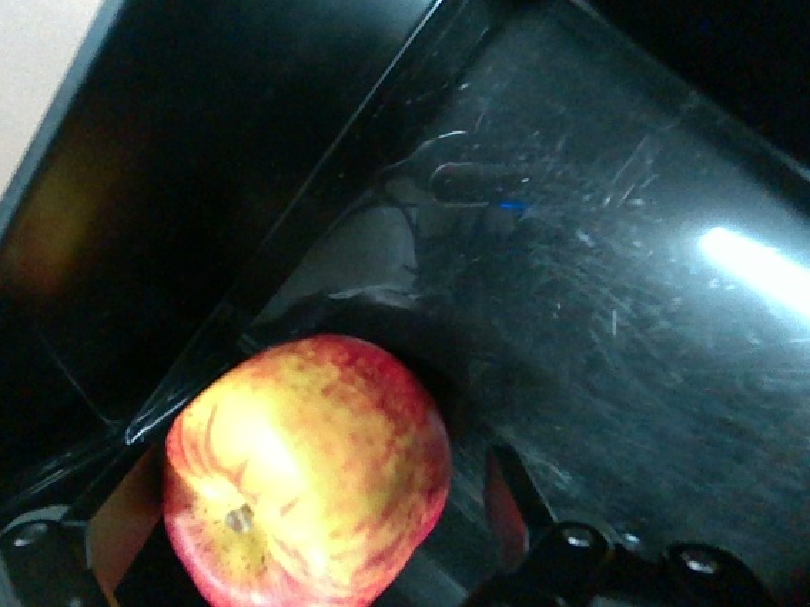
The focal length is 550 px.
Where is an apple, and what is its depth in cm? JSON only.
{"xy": [307, 468], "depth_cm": 11.9}
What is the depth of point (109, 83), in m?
0.086
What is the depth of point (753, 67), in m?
0.120
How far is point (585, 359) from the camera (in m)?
0.164
